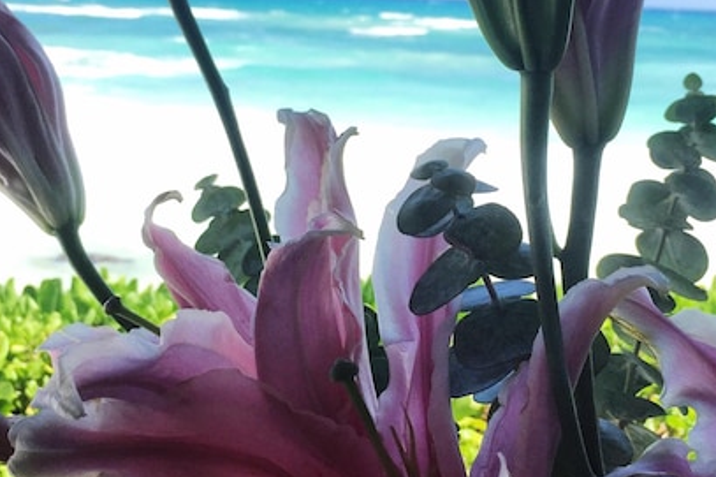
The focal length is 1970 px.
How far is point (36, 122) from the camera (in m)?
0.618
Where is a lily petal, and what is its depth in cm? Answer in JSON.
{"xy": [419, 351], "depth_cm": 55.3}
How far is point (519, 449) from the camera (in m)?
0.523
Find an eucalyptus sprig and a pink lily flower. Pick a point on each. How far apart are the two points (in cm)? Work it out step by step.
Eucalyptus sprig: at (678, 194), depth ≈ 67.8 cm
Pink lily flower: at (287, 462), depth ≈ 52.1 cm
Difference across the image ≈ 14.9 cm
Depth difference = 67.8 - 52.1 = 15.7 cm
Straight-line distance = √(difference across the image² + depth difference²) = √(14.9² + 15.7²) = 21.6 cm
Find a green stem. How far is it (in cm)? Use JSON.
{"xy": [574, 426], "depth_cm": 51.7}
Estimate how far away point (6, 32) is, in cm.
60.9
